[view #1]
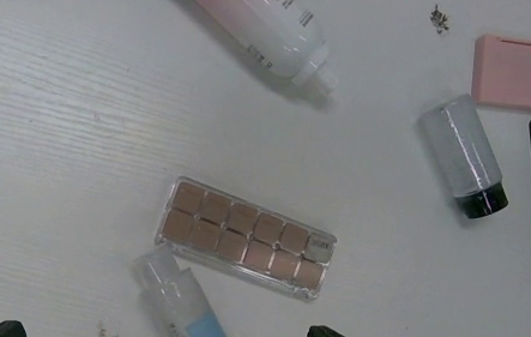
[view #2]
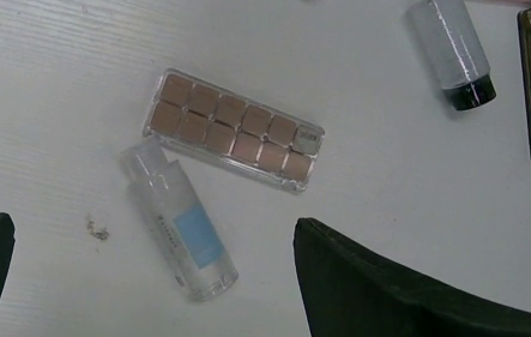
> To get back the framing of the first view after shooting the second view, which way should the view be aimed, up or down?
Up
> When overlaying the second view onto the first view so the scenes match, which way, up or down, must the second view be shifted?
Down
